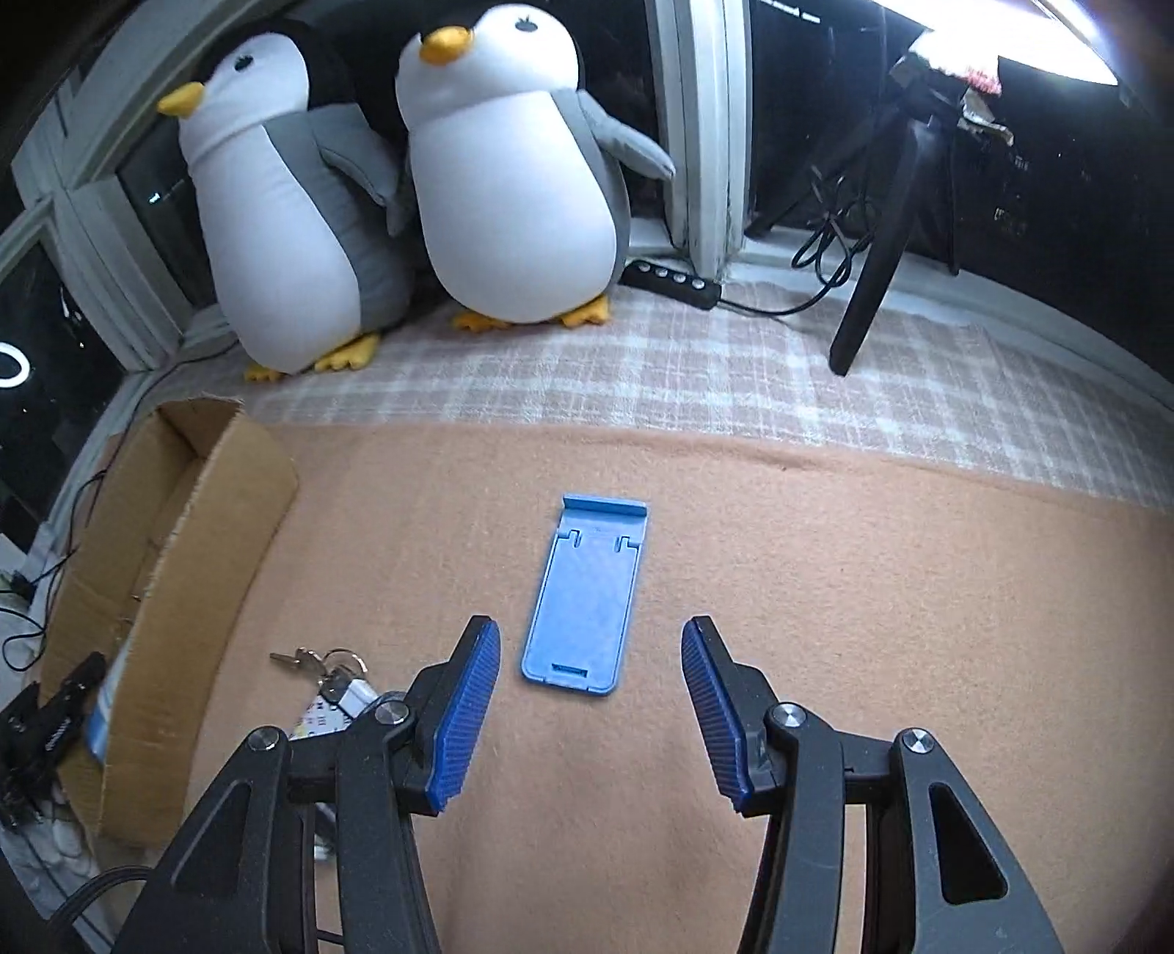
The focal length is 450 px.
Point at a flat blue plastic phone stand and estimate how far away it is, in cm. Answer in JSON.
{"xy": [587, 594], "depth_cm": 17.1}
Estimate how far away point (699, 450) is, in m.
0.204
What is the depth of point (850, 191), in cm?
18.3
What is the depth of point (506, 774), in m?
0.143
